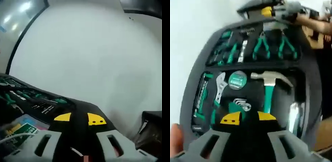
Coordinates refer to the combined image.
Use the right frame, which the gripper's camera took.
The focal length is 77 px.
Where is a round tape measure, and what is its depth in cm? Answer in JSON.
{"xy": [237, 80], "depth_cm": 20.5}
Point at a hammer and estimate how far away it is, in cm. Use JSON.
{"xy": [268, 82], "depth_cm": 17.8}
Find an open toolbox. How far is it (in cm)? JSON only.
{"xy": [189, 96], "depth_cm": 31.9}
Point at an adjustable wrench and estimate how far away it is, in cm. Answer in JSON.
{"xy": [218, 88], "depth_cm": 22.3}
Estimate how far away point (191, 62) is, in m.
0.443
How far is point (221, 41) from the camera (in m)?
0.357
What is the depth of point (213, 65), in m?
0.287
